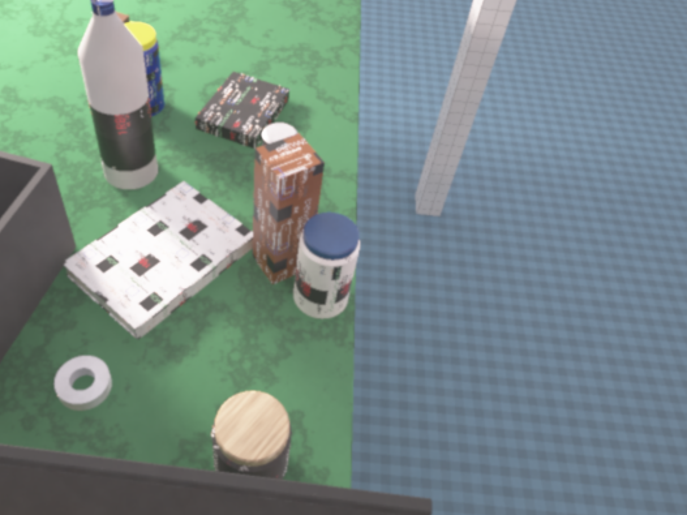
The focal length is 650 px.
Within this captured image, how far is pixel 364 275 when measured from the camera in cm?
218.2

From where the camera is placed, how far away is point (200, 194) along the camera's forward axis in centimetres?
101.5

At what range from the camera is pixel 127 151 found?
3.213 ft

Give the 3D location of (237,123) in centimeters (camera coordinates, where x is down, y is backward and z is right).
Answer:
(-23.6, -113.1, -18.6)

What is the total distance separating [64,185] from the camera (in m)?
1.029

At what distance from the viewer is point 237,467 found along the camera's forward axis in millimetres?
697

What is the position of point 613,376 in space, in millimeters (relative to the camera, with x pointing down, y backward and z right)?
(359, -2064, 817)

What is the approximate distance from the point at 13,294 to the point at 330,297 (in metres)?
0.412

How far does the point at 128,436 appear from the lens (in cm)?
79.2

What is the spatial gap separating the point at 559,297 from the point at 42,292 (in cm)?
175.7

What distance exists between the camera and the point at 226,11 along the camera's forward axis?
4.582ft

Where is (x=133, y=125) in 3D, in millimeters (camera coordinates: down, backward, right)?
(-196, -949, -312)

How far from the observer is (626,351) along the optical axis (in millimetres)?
2128

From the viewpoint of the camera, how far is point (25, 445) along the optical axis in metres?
0.767
